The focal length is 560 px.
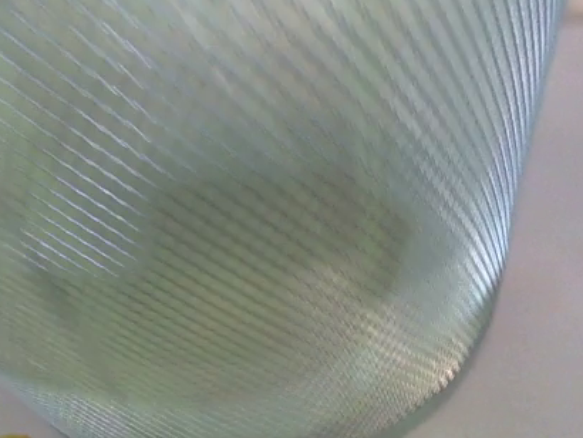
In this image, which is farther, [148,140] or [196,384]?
[196,384]

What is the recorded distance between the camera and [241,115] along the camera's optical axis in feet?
0.290

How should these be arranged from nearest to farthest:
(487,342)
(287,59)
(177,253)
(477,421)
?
(287,59), (177,253), (477,421), (487,342)

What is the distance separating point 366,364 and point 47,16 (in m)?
0.115

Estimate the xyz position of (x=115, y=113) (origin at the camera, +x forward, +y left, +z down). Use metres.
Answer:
(0.083, 0.025, -0.015)

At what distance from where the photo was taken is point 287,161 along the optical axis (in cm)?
9.7

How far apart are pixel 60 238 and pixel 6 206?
1.0 cm

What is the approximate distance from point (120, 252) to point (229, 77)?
1.58 inches

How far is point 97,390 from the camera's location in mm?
142

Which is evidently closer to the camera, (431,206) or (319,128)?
(319,128)

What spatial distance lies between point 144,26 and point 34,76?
0.65 inches

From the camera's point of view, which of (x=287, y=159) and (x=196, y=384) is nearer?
(x=287, y=159)

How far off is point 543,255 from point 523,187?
5.0 cm

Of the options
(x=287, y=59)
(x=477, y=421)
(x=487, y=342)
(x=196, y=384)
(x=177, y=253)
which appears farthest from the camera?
(x=487, y=342)

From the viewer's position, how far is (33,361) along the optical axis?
139mm

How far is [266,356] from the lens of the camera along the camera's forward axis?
5.33 inches

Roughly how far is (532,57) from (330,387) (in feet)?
0.317

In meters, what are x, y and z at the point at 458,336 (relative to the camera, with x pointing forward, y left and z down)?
(0.173, -0.053, 0.037)

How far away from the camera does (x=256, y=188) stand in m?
0.099

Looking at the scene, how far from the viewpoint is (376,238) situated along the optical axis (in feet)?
0.393

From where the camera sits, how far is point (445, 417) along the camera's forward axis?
0.624 ft

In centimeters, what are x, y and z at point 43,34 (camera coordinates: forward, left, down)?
(7.5, 3.2, -2.4)

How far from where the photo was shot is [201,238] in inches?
4.09
